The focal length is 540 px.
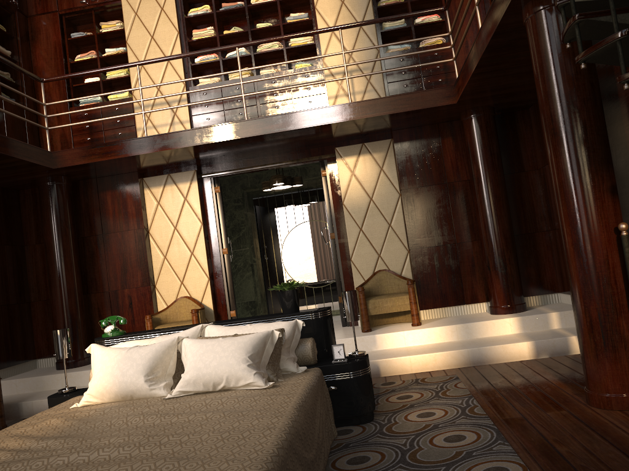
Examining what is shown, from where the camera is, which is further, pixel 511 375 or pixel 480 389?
pixel 511 375

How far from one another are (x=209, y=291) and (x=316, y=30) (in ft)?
9.20

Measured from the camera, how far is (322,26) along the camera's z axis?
18.8 ft

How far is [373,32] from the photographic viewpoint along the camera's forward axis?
18.6ft

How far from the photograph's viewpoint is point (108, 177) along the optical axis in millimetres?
5802

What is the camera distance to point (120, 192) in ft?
19.0

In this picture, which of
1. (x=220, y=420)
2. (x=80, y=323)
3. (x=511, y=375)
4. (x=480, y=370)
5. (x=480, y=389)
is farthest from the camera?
(x=80, y=323)

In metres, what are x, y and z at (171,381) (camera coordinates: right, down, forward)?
(-0.74, 0.75, 2.80)

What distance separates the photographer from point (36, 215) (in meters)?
5.87

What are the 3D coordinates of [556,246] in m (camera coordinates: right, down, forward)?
(2.29, 0.11, 5.15)

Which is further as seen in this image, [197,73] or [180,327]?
[197,73]

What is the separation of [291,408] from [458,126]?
403cm

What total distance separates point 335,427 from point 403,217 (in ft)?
9.86

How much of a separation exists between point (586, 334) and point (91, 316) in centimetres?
476

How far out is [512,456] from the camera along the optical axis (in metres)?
2.33

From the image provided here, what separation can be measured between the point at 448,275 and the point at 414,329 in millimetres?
841

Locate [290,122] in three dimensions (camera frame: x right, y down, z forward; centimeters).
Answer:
(-22, -103, 496)

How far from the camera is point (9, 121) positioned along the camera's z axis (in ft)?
18.4

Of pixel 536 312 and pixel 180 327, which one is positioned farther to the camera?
pixel 536 312

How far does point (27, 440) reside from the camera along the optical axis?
2.17m

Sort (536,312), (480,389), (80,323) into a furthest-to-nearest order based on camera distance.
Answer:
(80,323)
(536,312)
(480,389)

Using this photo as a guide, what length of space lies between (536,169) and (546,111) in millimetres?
2568

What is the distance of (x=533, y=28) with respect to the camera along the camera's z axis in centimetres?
298
